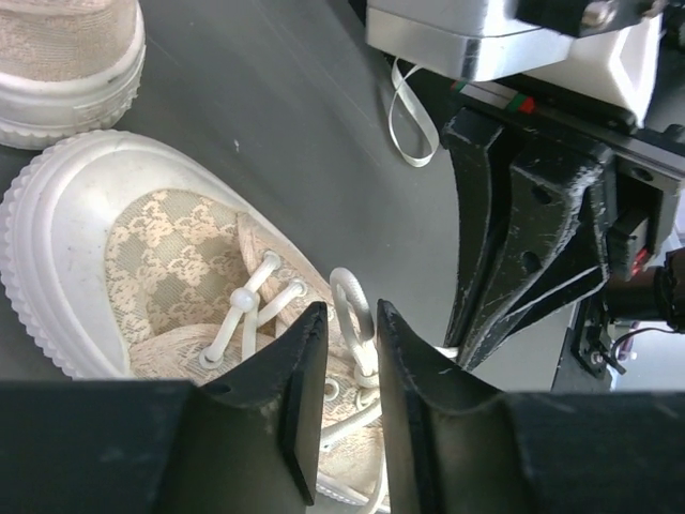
Prompt: Tell me which of the spot at pixel (530, 108) and the spot at pixel (339, 426) is more distant from the lens.
Response: The spot at pixel (339, 426).

Prompt: The spot at pixel (393, 80) and the spot at pixel (245, 195): which is further from the camera?
Response: The spot at pixel (393, 80).

Prompt: More than 10 inches between the camera and the spot at pixel (351, 459)?
Response: No.

Prompt: Camera distance of the spot at pixel (352, 285)?
Response: Approximately 5.6 inches.

Prompt: Range to the spot at pixel (45, 142)?
Response: Approximately 6.4 inches.

Prompt: How far would I have to move to get from the spot at pixel (352, 285) to the spot at pixel (339, 426) in a straight line?
Response: Approximately 2.3 inches.

